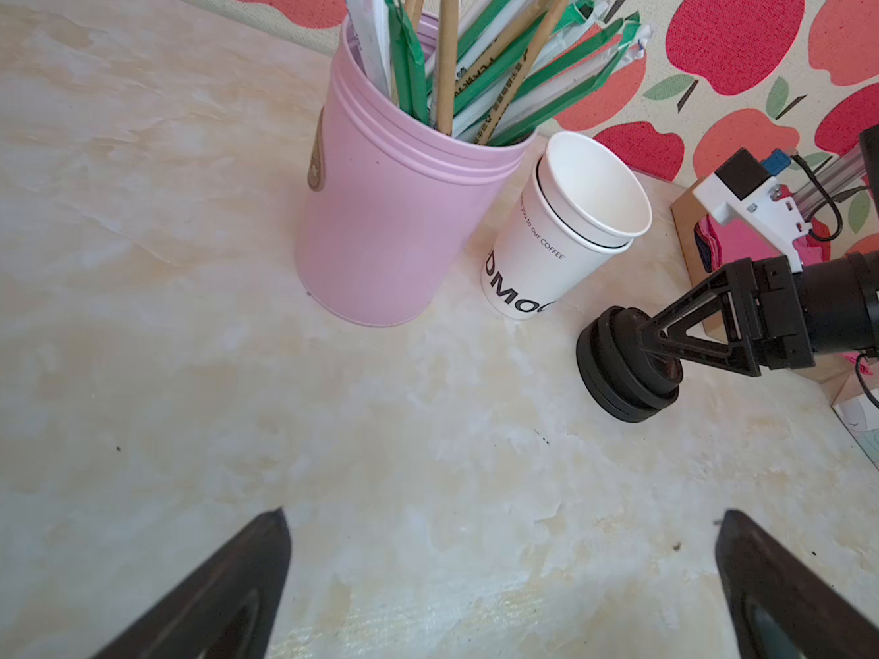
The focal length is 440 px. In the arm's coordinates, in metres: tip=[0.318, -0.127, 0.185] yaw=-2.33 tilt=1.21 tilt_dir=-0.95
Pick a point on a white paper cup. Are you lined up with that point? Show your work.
White paper cup: pixel (592, 189)
Where the gripper would land if it went straight down: (334, 615)
Offset right in the picture ≈ 0.117 m
Offset up in the picture ≈ 0.245 m
Picture right, in the arm's axes = (cos(yaw), sin(yaw)) = (cos(-2.33), sin(-2.33)) = (-0.688, -0.725)
Picture up, in the arm's axes = (-sin(yaw), cos(yaw)) = (0.725, -0.688)
Move = offset right · picture right + offset up · picture up = 0.117 · (-0.688, -0.725) + 0.245 · (0.725, -0.688) = (0.097, -0.253) m
Target = tip + move = (0.318, -0.127) + (0.097, -0.253) = (0.415, -0.380) m
Distance to move = √(0.097² + (-0.253)²) = 0.271 m
Lined up (within 0.02 m)? 0.271 ≥ 0.02, so no
